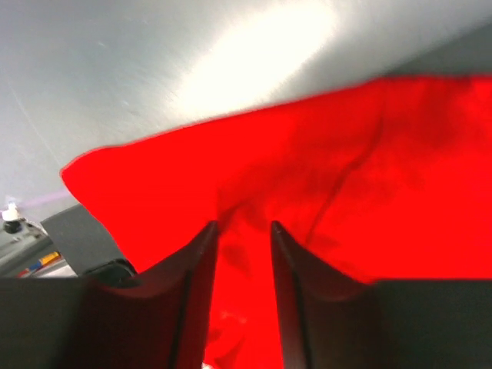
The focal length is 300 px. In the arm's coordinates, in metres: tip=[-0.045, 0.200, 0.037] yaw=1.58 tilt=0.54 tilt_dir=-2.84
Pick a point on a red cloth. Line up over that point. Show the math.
Red cloth: at (373, 171)
Where the gripper would land: (252, 204)
Gap right in the picture ≈ 0.063 m
Gap up in the picture ≈ 0.023 m
Picture right, in the arm's axes = (cos(yaw), sin(yaw)) = (cos(1.58), sin(1.58)) = (-0.009, 1.000)
Picture up, in the arm's axes = (-sin(yaw), cos(yaw)) = (-1.000, -0.009)
Move = gap right × picture right + gap up × picture up = 0.063 × (-0.009, 1.000) + 0.023 × (-1.000, -0.009) = (-0.024, 0.063) m
Target = tip + move = (-0.045, 0.200) + (-0.024, 0.063) = (-0.069, 0.263) m
Distance to move = √((-0.024)² + 0.063²) = 0.067 m
Lined up before moving (within 0.02 m)? 0.067 ≥ 0.02, so no
